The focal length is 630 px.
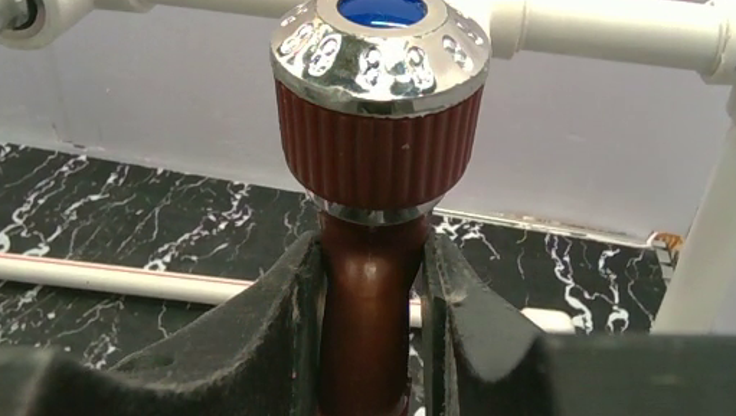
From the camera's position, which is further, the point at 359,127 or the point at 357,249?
the point at 357,249

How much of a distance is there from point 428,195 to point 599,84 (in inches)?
23.99

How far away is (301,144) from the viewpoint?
10.7cm

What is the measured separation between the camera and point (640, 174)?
0.709 m

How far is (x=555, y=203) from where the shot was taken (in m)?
0.754

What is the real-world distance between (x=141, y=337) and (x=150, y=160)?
0.299m

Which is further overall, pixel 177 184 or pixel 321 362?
pixel 177 184

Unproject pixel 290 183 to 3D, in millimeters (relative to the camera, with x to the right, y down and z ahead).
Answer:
(-95, -31, 784)

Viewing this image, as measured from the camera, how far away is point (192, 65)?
2.390 ft

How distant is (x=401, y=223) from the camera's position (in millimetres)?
122

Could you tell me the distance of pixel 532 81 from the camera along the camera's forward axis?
66.9cm

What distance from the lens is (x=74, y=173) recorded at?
0.781m

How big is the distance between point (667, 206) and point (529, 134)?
0.191 meters

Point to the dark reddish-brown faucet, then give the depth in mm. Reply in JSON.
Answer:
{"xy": [372, 317], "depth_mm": 128}

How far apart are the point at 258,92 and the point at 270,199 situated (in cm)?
12.7

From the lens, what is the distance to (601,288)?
2.173 feet

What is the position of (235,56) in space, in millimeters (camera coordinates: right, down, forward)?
(-150, -173, 713)

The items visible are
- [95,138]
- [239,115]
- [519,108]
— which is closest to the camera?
[519,108]
